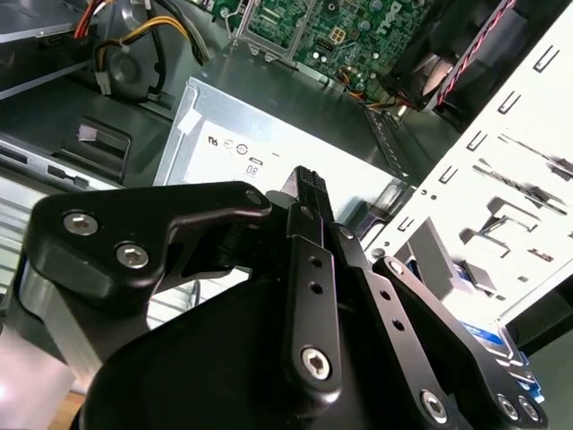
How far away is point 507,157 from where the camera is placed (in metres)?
0.36

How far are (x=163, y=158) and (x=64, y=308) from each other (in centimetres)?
15.5

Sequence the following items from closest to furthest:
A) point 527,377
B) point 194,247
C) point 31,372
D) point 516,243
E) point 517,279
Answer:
point 194,247, point 527,377, point 31,372, point 516,243, point 517,279

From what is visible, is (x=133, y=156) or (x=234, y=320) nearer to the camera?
(x=234, y=320)

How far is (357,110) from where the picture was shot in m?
0.30

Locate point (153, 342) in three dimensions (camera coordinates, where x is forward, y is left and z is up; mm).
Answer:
(63, 24, -23)

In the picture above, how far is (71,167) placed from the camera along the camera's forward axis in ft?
0.68

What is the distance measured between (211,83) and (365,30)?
0.536ft

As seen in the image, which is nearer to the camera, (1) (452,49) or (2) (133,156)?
(1) (452,49)

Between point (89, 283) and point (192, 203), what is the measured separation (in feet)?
0.12

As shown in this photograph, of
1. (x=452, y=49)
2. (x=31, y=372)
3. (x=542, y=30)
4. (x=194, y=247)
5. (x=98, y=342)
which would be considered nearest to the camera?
(x=98, y=342)

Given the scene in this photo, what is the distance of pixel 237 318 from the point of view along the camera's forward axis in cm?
7.6

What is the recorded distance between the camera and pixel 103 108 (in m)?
0.32

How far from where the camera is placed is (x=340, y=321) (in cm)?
9.0

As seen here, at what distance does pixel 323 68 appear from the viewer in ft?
1.02

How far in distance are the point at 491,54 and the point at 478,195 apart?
0.25 m

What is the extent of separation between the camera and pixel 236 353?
0.07 metres

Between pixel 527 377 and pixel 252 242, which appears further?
pixel 527 377

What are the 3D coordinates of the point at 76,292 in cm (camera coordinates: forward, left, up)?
(6.8, 4.1, -1.5)

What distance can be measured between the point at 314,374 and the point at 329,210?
3.32 inches

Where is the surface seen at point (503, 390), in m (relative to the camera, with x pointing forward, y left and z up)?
(0.083, -0.052, -0.042)

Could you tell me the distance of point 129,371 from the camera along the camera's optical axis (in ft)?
0.18
